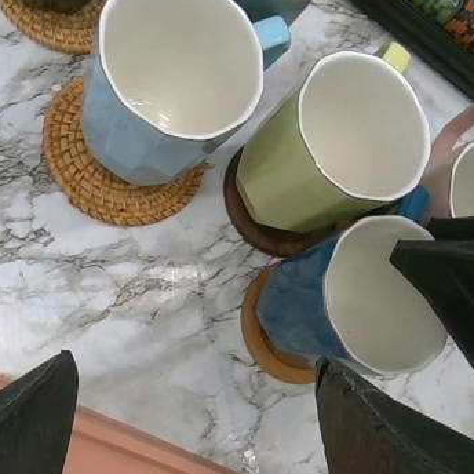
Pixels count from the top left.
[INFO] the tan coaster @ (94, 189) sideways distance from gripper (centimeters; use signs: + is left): 7.3
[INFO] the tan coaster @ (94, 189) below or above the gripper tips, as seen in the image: above
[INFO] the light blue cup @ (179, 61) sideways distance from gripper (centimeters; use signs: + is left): 1.4
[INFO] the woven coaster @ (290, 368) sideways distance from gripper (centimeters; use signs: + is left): -5.7
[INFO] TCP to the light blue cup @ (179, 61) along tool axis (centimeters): 19.4
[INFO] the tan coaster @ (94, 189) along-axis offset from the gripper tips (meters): 0.195
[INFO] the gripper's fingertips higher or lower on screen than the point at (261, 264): lower
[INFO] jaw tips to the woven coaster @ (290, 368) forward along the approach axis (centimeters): 12.7
